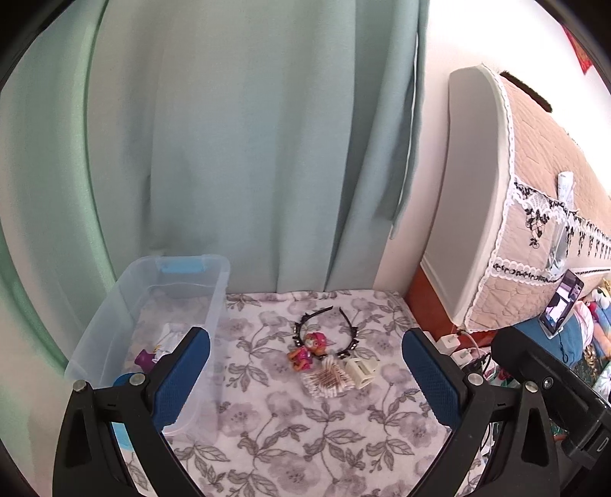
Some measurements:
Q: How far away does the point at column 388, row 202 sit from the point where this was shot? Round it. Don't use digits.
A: Forty-three centimetres.
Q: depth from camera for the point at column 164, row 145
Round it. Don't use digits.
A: Twenty-nine centimetres.
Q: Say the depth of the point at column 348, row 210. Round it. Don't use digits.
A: Forty-three centimetres.
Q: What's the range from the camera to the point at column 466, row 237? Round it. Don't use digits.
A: Thirty-four centimetres.
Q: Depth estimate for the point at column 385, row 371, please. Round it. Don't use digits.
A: Thirty-nine centimetres.
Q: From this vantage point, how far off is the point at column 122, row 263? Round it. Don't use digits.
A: Thirty-eight centimetres.
